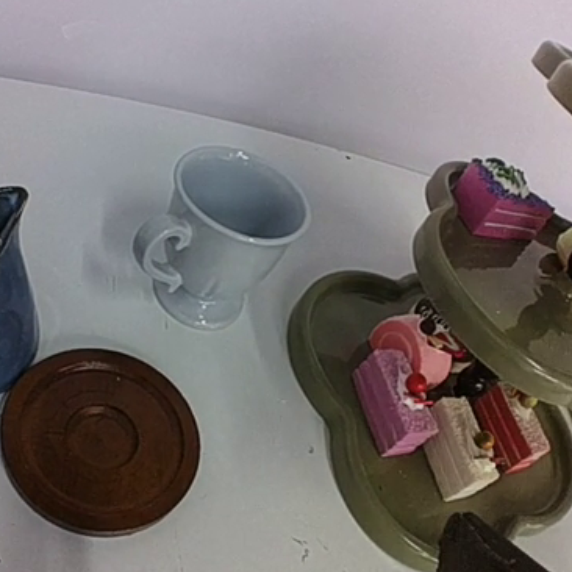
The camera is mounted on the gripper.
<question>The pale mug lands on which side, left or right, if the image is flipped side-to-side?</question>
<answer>right</answer>
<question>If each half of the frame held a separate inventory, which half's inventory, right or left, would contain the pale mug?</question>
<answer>left</answer>
